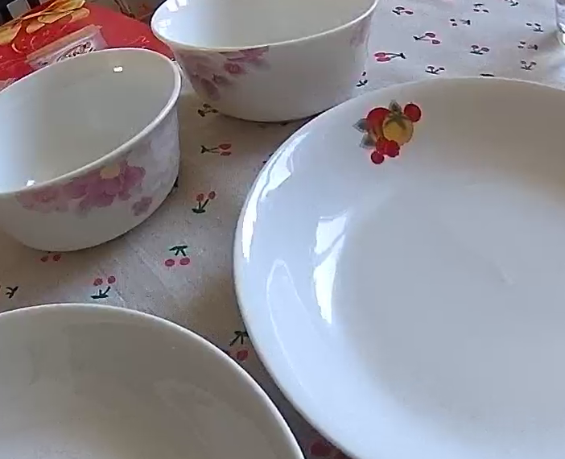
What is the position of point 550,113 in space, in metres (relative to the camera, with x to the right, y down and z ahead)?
(0.112, -0.052, 0.229)

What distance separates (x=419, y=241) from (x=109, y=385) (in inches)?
4.96

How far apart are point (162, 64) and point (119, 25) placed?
0.29m

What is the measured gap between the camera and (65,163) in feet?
0.92

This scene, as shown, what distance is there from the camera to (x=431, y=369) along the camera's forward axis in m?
0.18

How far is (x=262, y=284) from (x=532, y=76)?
21.6 centimetres

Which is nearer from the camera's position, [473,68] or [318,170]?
[318,170]

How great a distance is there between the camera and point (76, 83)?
0.28 m

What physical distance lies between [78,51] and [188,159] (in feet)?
0.88

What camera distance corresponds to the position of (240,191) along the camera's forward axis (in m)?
0.26

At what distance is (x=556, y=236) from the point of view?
21.7 cm

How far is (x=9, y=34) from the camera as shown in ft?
1.83

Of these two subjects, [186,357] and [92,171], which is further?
[92,171]

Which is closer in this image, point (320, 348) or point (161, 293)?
point (320, 348)

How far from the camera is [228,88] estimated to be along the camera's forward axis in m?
0.27

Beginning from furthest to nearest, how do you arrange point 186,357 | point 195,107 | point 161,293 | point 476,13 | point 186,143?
point 476,13, point 195,107, point 186,143, point 161,293, point 186,357

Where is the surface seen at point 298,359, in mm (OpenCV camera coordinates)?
(5, 35, 162)

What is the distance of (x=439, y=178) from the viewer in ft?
0.79

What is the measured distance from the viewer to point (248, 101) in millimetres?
271

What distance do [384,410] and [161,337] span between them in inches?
2.77

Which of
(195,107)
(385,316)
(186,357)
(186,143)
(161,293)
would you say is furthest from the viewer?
(195,107)

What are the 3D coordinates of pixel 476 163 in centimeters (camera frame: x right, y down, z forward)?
(8.0, -3.0, 23.9)

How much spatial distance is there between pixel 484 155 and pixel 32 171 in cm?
20.6
